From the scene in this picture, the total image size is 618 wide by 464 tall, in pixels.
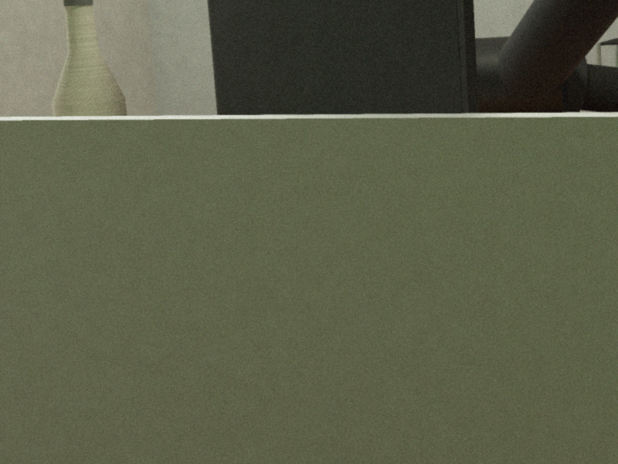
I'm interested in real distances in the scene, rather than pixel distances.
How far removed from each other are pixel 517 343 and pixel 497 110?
80.0cm

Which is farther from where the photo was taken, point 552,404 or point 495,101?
point 495,101

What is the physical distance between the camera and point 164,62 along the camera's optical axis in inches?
191.63

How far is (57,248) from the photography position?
97.5 centimetres

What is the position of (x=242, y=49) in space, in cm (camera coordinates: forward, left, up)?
(133.3, 7.0, 19.0)

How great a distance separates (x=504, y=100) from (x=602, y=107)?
0.131 meters

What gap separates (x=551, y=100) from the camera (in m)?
1.515

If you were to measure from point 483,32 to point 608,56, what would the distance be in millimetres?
426

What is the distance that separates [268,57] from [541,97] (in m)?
0.410

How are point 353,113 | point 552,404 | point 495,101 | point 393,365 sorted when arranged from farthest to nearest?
point 495,101 → point 353,113 → point 393,365 → point 552,404

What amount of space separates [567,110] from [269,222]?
76.7 cm

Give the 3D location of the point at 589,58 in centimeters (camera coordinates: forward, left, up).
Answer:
(410.1, -90.1, 55.8)

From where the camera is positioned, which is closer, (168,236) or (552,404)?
(552,404)

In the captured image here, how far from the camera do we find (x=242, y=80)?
4.420 feet

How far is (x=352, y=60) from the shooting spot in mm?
1058

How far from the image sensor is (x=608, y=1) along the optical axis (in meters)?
1.282

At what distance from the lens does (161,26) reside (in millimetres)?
4841

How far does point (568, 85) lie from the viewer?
153.6 centimetres

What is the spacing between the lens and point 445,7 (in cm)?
88.9

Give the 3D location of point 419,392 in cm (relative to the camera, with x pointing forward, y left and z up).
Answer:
(82.8, -7.2, -10.4)

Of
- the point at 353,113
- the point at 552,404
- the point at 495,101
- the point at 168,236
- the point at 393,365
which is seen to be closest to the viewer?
the point at 552,404

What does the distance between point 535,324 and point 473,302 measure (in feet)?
0.137

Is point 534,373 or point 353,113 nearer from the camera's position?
point 534,373
